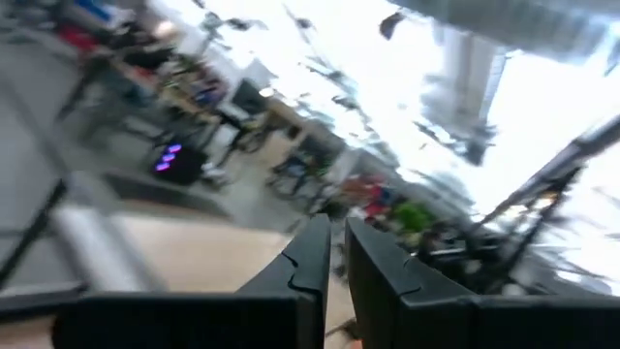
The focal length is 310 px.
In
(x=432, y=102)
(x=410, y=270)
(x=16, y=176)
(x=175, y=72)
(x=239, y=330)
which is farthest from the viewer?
(x=432, y=102)

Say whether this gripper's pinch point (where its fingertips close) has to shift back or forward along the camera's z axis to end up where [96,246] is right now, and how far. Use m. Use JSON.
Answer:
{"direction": "forward", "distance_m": 0.125}

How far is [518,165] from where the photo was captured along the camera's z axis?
12.344 feet

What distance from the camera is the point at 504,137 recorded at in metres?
3.686

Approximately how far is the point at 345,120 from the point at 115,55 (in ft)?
9.449

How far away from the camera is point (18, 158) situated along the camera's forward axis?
204.8 centimetres

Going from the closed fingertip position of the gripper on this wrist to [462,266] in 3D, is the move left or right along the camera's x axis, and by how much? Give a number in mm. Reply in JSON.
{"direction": "right", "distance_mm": 307}

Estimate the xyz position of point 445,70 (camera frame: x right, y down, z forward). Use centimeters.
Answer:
(156.0, -125.4, 366.5)

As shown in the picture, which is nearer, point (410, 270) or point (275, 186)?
point (410, 270)

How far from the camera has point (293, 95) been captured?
4475 millimetres

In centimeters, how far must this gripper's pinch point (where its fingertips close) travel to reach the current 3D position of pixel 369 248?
3.0

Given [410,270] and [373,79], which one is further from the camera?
[373,79]

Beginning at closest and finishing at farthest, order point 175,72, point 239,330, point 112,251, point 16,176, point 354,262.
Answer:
point 239,330
point 354,262
point 112,251
point 16,176
point 175,72

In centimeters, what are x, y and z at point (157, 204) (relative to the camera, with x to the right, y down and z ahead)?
(-132.9, 23.1, 268.0)

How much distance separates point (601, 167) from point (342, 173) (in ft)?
9.584

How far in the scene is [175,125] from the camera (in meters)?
3.388

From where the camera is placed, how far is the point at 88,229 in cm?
24.7

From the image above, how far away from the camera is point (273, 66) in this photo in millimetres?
4323

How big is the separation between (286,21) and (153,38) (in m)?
1.739

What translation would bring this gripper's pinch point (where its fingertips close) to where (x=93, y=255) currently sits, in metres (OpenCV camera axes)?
(-0.168, 0.037, 0.115)

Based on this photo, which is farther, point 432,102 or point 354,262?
point 432,102

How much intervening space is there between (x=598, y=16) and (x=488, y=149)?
6.186 ft

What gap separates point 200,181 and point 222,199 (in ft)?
1.184

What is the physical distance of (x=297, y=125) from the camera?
181.53 inches

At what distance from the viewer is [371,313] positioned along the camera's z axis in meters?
0.077

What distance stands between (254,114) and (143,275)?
400.1cm

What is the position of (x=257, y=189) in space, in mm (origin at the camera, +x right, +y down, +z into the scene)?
(-812, 183, 4630)
